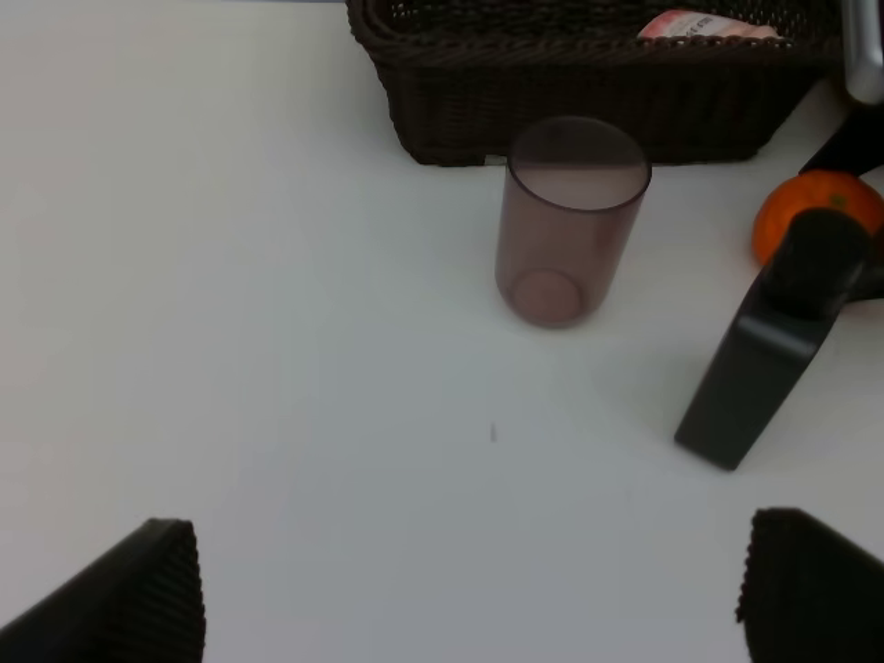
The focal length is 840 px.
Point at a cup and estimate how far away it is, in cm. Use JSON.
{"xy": [569, 223], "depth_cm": 38.6}
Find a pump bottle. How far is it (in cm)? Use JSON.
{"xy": [772, 347], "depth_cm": 33.8}
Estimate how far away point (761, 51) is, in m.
0.444
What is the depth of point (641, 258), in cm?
49.5
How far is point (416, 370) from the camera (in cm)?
43.9
